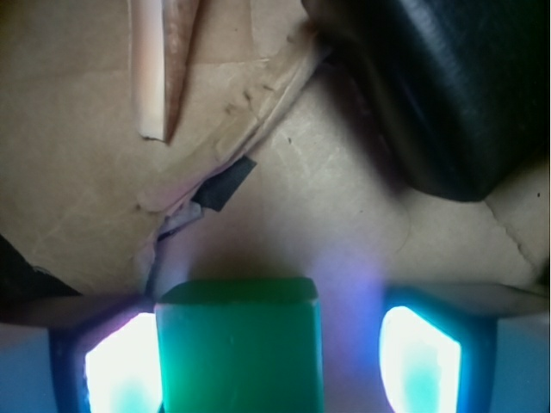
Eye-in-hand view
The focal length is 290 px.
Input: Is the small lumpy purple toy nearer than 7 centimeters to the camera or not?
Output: no small lumpy purple toy in view
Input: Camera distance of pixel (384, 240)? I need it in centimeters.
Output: 5.9
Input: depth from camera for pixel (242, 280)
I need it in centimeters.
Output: 6.1
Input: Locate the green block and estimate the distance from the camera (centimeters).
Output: (237, 344), 4.9 centimeters
